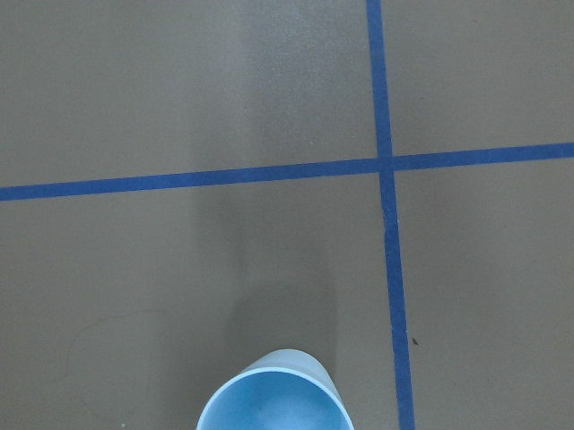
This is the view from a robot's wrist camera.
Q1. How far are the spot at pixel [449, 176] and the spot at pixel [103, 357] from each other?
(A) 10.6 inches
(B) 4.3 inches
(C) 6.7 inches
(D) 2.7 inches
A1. A

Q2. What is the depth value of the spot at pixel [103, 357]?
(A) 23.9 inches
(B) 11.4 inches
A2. B

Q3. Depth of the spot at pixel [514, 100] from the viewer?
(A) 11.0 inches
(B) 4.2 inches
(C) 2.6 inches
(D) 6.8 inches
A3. A

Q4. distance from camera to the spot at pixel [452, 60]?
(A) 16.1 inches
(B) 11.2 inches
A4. B

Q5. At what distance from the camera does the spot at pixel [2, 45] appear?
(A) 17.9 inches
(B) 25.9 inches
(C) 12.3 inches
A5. C

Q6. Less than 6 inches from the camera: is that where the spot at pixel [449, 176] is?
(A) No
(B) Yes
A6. A

